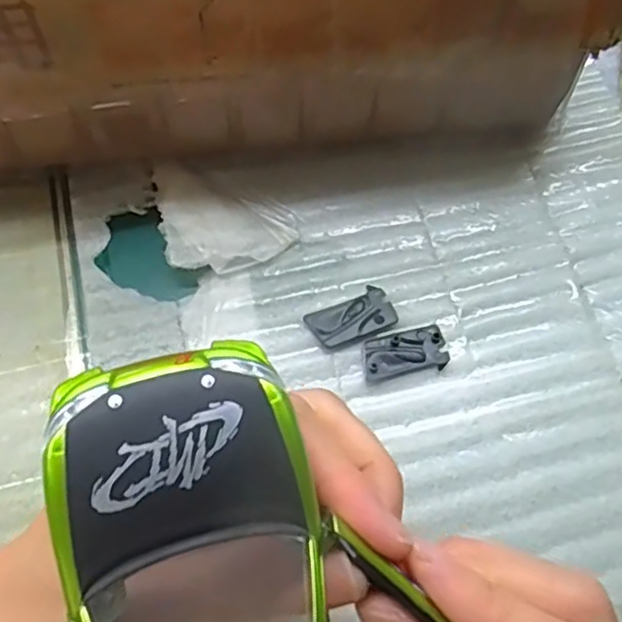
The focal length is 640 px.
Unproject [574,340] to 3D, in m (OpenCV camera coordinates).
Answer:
(0.105, 0.012, 0.255)

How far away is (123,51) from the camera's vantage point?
216 mm

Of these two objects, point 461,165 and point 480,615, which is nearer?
point 480,615

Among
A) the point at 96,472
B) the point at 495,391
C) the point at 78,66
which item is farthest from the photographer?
the point at 495,391

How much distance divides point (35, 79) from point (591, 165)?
23.2cm

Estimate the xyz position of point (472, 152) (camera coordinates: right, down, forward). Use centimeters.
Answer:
(7.3, -7.2, 29.0)

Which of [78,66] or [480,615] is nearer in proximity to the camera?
[480,615]

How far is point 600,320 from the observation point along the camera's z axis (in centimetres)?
26.0

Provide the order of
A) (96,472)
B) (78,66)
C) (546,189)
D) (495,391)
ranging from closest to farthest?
1. (96,472)
2. (78,66)
3. (495,391)
4. (546,189)

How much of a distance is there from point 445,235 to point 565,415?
0.086 meters

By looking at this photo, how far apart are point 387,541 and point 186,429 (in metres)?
0.048

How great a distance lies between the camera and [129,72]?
22.3 cm

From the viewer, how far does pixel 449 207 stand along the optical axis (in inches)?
10.86

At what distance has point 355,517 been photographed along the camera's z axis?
0.134 metres

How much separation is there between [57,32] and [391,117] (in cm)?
13.3

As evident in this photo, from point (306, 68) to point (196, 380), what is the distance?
154 mm

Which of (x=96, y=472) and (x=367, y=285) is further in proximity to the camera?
(x=367, y=285)

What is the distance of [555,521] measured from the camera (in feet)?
0.743

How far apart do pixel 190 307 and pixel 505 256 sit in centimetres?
13.2

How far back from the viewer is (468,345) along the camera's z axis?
0.252m

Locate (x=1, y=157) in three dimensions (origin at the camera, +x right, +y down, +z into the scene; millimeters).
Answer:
(-126, -63, 260)

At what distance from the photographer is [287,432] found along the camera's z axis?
0.132m

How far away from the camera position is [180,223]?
0.850ft
